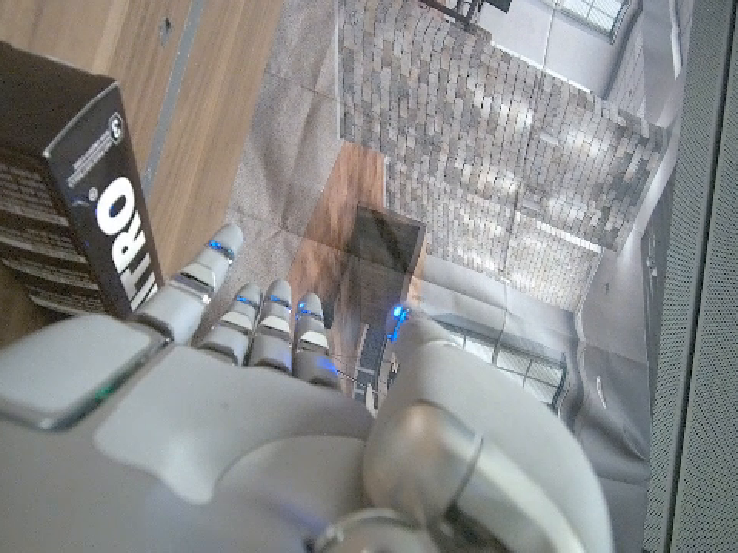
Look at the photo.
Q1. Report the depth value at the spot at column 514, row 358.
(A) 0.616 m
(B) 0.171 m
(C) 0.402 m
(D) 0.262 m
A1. A

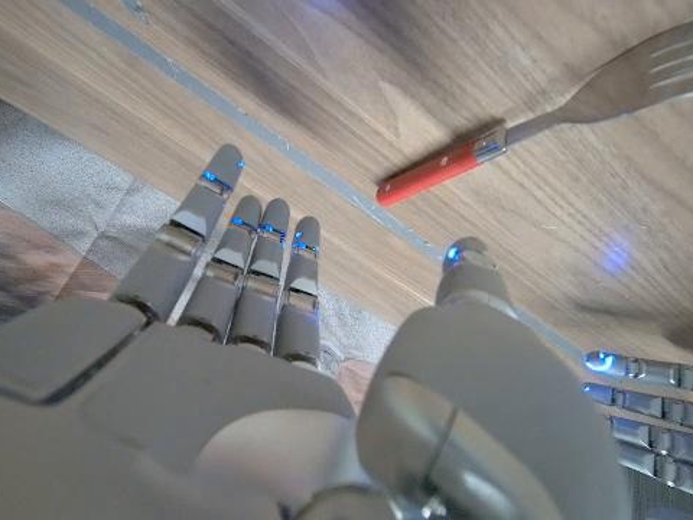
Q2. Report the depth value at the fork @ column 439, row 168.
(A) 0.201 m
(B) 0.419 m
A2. A

